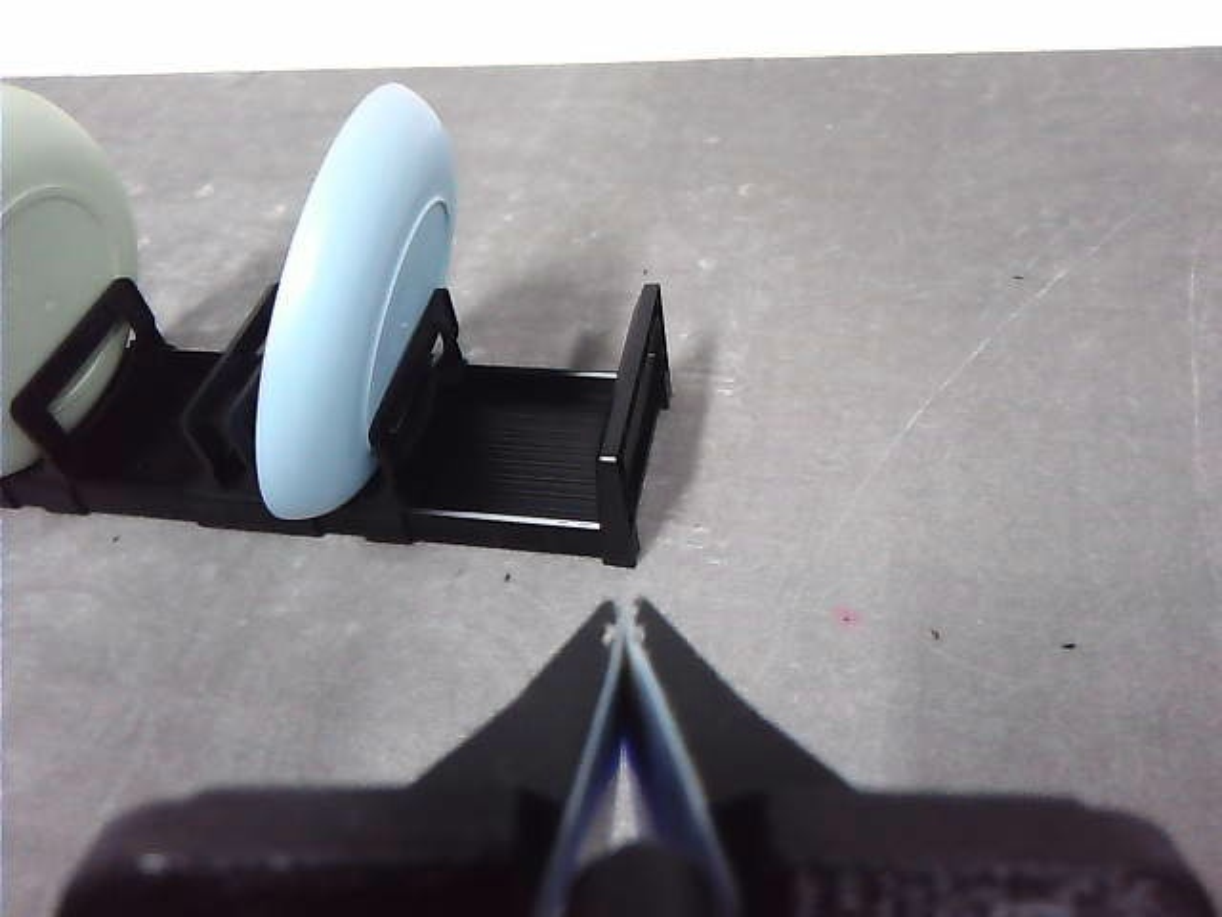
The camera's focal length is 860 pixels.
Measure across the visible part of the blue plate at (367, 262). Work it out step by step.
Actual span ≈ 18.2 cm
Opposite edges: (275, 515), (426, 104)
Span in pixels = √((426 - 275)² + (515 - 104)²) = 438 px
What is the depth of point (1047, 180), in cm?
57.5
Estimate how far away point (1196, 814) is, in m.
0.315
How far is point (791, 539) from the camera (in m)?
0.414
